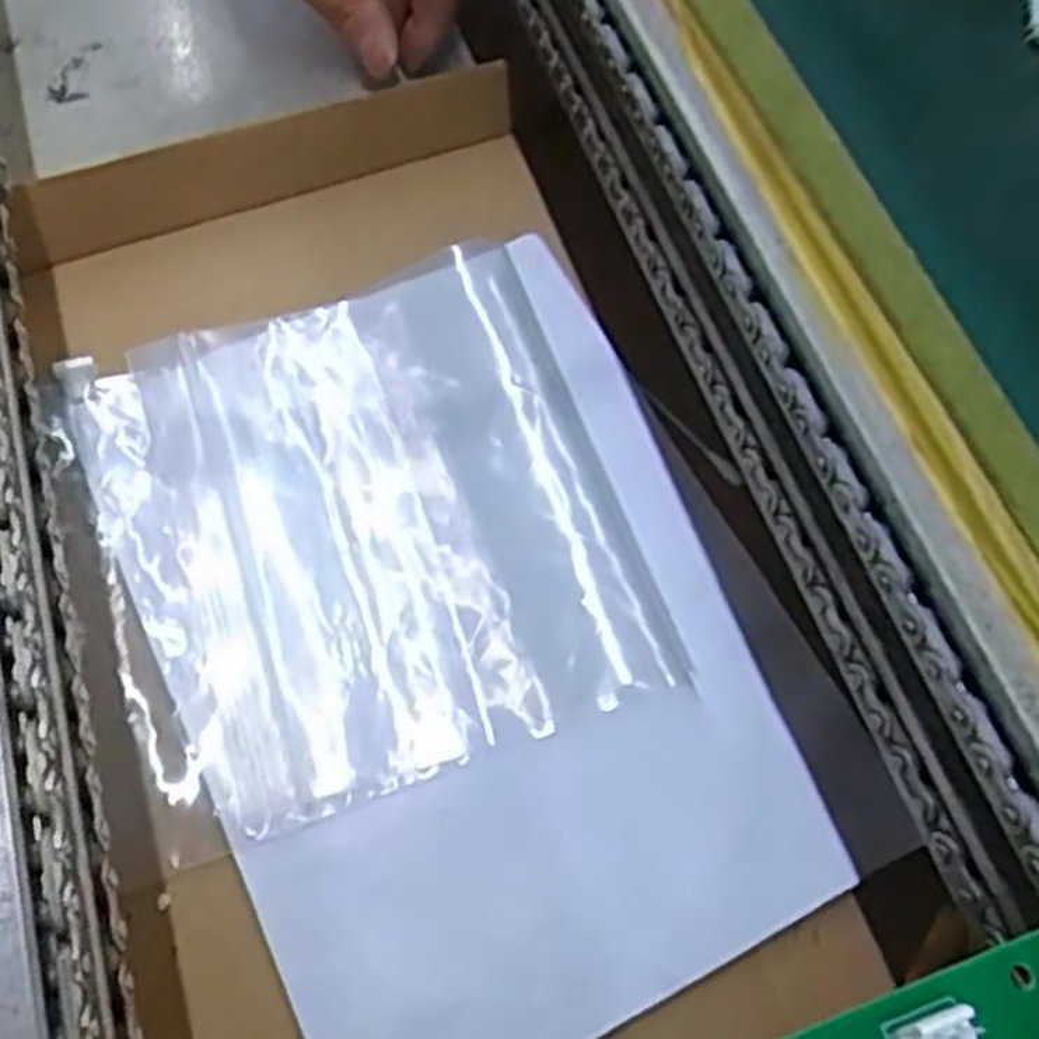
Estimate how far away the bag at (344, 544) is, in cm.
29.8
